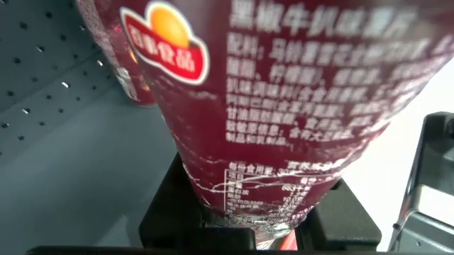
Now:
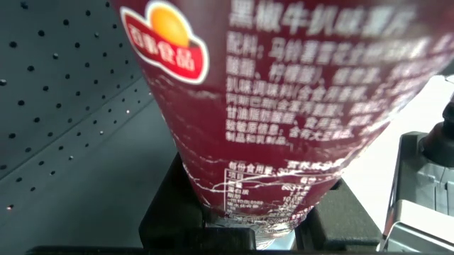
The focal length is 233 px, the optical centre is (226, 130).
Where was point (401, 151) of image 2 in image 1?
[424, 134]
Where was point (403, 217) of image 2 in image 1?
[422, 206]
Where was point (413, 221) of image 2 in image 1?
[432, 211]
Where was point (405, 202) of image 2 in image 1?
[425, 189]
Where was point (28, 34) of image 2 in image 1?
out of view
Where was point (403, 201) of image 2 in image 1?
[423, 187]
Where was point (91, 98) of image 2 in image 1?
[60, 56]
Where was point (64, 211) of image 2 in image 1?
[40, 179]
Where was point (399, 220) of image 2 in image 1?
[416, 209]
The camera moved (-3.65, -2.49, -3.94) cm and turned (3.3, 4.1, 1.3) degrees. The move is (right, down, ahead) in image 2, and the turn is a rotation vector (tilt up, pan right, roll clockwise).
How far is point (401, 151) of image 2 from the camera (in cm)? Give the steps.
Same point in image 1: (424, 134)
Lens distortion: small
Without the rotation = (424, 134) rotated by (-3.3, -4.1, -1.3) degrees = (397, 143)
Shift in y = 143 - 151 = -8 px, too small to triangulate
Estimated depth ≈ 55.6 cm
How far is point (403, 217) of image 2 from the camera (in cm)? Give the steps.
Same point in image 1: (422, 206)
Lens distortion: small
Without the rotation = (422, 206) rotated by (-3.3, -4.1, -1.3) degrees = (400, 212)
Shift in y = 212 - 217 = -5 px, too small to triangulate
Estimated depth ≈ 44.5 cm
